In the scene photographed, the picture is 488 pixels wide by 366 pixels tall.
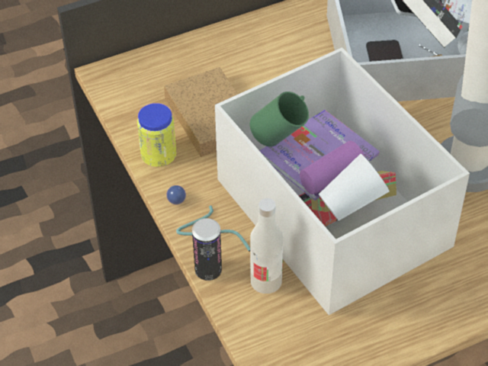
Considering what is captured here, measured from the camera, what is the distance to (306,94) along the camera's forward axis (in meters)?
2.312

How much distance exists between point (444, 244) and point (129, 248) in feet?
3.863

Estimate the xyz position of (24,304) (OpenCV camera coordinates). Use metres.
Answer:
(-0.611, 0.339, 3.156)

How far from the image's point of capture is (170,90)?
246.2cm

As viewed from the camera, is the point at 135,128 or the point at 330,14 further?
the point at 330,14

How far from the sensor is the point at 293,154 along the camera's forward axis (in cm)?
219.6

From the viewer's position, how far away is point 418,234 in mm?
2111

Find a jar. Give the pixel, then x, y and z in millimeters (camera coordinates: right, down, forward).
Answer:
(156,135), at (-177, -97, 2293)

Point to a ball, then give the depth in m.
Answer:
(176, 194), 2.277 m

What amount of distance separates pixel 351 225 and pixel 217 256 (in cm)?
30.0

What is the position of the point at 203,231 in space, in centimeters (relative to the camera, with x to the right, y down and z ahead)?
(-7.5, 8.9, 209.0)

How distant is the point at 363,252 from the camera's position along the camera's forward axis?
2.040m

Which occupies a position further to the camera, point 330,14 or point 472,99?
point 330,14

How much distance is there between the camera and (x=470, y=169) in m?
2.307

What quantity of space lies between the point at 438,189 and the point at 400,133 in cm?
20.6

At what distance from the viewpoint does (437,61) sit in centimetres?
241.1

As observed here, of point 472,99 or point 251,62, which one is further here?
point 251,62

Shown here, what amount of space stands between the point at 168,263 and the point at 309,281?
1153mm

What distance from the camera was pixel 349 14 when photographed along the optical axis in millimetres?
2673
